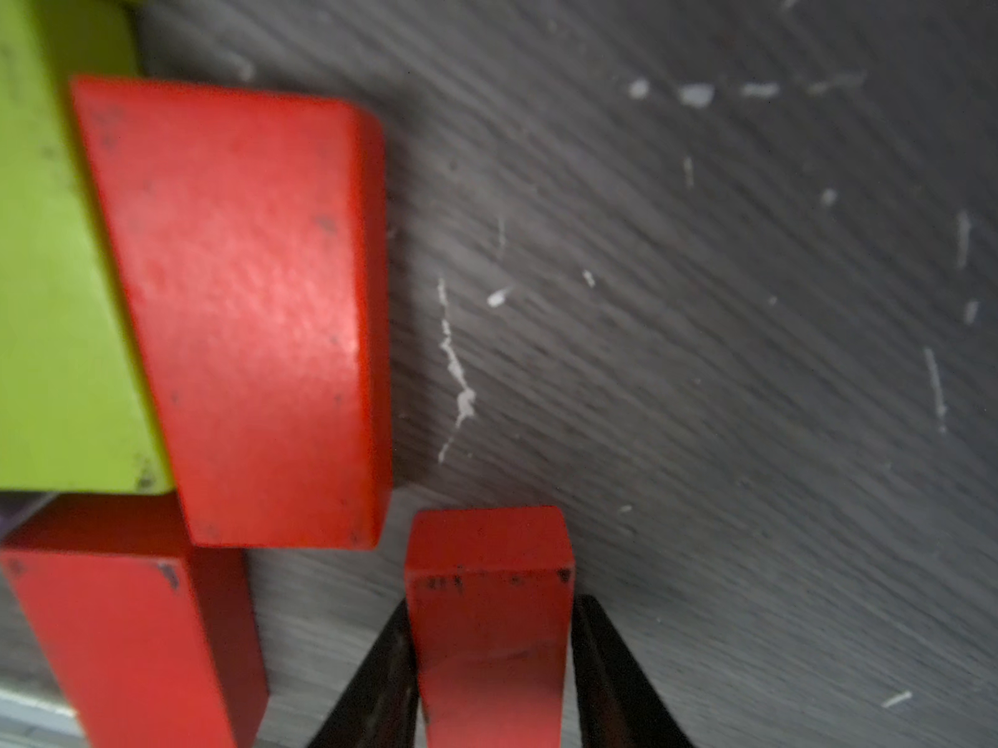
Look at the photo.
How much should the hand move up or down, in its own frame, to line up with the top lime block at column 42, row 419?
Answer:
up 0.059 m
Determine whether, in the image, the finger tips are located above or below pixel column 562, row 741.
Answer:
above
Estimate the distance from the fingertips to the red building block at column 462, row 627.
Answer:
about 0.022 m
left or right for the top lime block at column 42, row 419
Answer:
left
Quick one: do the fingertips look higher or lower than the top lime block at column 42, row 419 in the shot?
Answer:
lower
